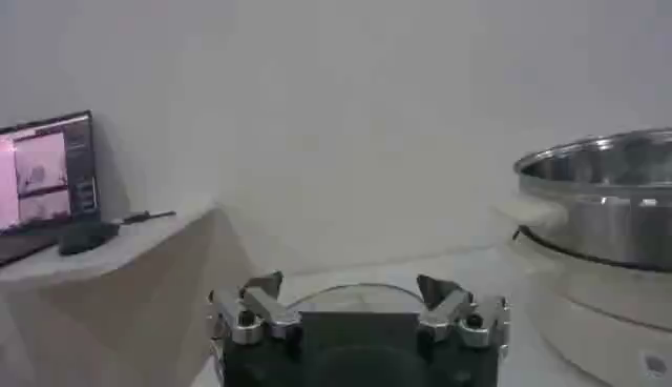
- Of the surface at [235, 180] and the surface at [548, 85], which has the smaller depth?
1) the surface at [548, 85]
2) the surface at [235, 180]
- 1
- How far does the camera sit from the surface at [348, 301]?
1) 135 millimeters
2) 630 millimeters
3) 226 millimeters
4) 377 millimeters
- 2
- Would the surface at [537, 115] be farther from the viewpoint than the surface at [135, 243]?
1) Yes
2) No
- 1
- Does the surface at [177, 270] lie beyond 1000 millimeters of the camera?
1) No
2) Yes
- 1
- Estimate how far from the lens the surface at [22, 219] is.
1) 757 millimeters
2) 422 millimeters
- 1
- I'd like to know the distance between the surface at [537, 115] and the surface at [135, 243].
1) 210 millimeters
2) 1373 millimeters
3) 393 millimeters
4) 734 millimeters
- 4
